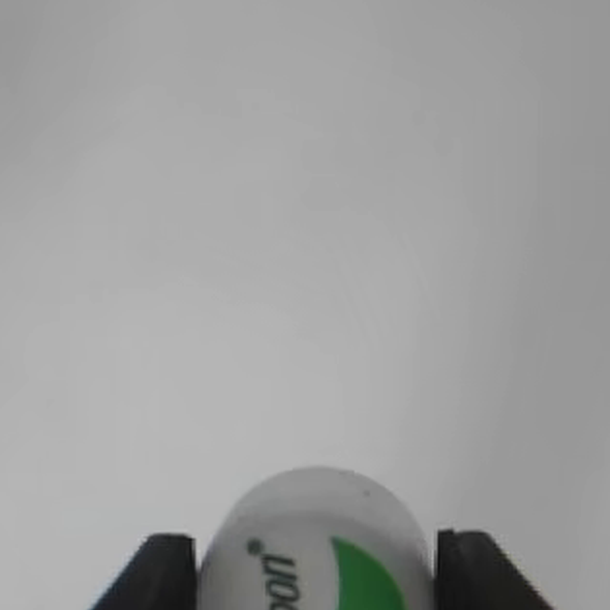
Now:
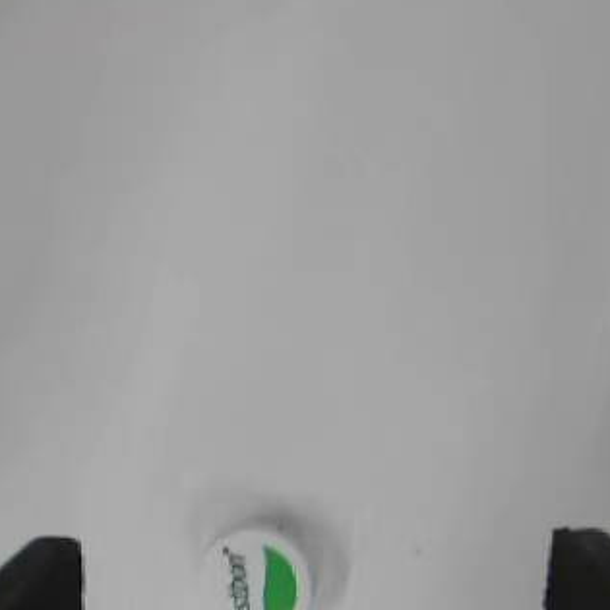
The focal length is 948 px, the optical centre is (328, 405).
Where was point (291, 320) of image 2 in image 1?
out of view
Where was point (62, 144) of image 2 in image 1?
out of view
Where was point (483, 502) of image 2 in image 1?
[546, 130]
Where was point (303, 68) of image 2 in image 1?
out of view
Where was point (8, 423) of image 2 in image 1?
[66, 49]
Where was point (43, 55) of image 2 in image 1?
out of view
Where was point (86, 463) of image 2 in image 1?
[147, 93]
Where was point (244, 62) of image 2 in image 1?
out of view
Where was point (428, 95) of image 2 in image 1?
out of view
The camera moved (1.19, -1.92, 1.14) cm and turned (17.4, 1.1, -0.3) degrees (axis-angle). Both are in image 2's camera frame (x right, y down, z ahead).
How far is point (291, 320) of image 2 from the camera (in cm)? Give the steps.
Match in image 1: out of view, so can't triangulate
Depth ~ 24.8 cm
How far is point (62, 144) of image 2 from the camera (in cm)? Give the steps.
Match in image 1: out of view, so can't triangulate
Depth ~ 24.6 cm
